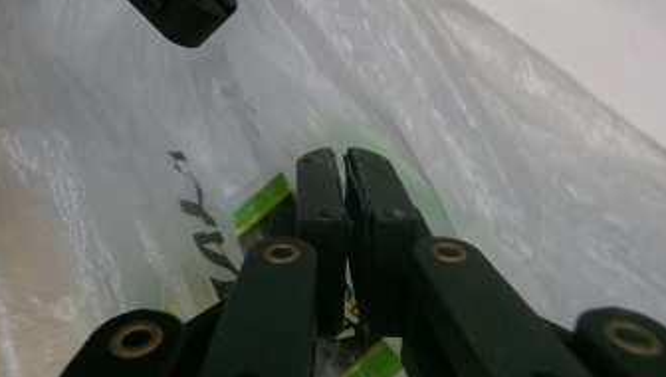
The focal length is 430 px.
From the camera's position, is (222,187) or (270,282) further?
(222,187)

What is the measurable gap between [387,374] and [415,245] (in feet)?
0.41

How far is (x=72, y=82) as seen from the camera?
0.30 metres

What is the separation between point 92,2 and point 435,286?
35.2 cm

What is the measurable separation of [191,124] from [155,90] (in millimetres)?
44

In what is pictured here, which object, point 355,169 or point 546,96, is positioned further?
point 546,96

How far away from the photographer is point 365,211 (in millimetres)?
84

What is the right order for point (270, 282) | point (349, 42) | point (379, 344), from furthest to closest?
point (349, 42) → point (379, 344) → point (270, 282)

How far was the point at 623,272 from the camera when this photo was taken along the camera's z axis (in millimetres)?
196

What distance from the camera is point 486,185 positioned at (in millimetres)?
221

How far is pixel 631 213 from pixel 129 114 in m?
0.29

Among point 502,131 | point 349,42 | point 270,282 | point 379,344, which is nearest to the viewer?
point 270,282

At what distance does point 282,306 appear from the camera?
6.0cm

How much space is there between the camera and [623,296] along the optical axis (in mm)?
193

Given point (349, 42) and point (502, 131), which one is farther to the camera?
point (349, 42)

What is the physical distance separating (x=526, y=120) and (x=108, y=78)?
0.27m

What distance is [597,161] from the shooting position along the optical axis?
216mm

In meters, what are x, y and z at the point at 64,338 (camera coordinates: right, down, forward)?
(-0.151, 0.084, 0.237)

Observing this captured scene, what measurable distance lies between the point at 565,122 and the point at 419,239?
185mm

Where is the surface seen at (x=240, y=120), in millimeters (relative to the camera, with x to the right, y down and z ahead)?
(-57, -42, 262)

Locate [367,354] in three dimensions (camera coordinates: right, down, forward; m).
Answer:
(0.014, 0.070, 0.186)

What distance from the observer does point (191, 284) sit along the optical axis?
0.741 ft

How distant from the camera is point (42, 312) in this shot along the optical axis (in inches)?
9.65
